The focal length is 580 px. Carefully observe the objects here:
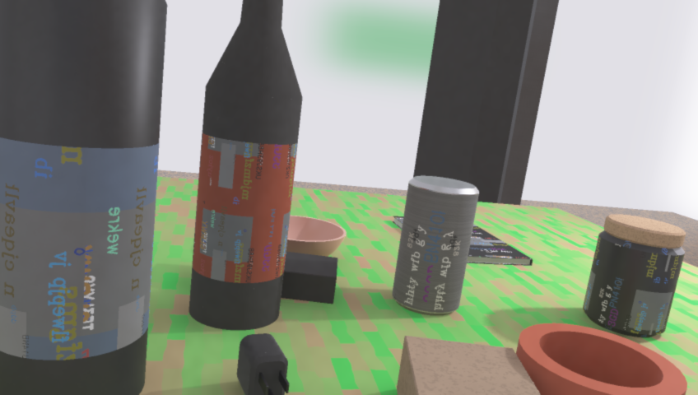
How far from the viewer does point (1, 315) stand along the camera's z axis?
0.30 metres

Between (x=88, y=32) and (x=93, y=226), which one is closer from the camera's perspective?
(x=88, y=32)

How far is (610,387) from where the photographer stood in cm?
33.8

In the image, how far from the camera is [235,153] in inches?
16.81

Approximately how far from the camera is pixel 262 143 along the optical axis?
0.43 m

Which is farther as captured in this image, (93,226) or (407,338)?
(407,338)

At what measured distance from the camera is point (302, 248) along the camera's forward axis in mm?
604

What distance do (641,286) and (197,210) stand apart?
0.41m

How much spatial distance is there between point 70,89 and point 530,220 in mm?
889

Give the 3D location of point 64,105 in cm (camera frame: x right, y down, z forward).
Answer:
(-13.8, -4.5, 28.0)

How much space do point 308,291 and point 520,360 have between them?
0.22 m

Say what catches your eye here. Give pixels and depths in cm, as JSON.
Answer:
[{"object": "jar", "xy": [634, 275], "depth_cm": 53.5}, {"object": "can", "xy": [435, 244], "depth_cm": 52.0}]

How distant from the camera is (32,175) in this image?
0.28 m

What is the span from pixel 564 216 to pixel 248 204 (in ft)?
2.72

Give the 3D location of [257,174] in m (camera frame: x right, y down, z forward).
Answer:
(-0.069, -0.018, 0.432)

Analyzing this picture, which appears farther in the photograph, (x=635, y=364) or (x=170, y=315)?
(x=170, y=315)

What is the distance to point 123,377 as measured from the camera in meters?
0.33

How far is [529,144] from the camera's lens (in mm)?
2768
